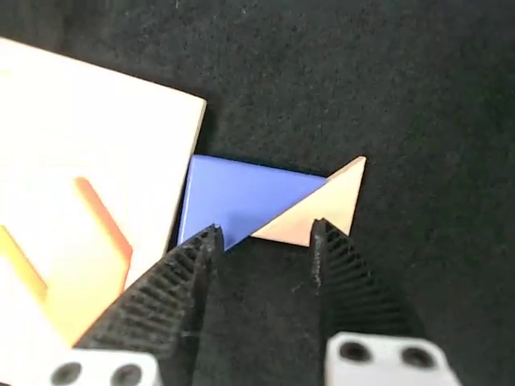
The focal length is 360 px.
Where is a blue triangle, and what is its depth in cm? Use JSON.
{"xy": [238, 196], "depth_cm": 12.7}
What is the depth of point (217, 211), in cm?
12.8
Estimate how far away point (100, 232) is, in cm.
12.9
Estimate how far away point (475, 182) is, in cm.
13.7
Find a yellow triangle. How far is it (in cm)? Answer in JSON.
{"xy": [331, 203], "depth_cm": 12.8}
